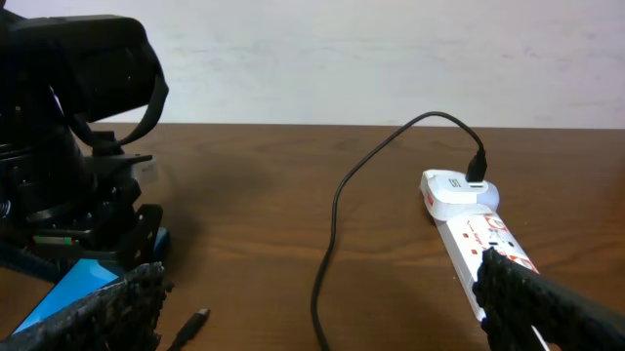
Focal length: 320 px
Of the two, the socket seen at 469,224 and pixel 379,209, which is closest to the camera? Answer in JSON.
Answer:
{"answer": "socket seen at 469,224"}
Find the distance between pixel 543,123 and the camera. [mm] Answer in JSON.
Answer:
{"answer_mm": 573}
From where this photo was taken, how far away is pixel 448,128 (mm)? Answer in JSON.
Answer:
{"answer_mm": 588}
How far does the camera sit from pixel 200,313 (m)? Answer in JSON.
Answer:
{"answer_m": 0.265}
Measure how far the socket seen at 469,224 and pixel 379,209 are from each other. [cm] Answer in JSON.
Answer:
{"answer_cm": 10.6}
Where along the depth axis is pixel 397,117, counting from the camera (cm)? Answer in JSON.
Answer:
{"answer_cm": 58.5}
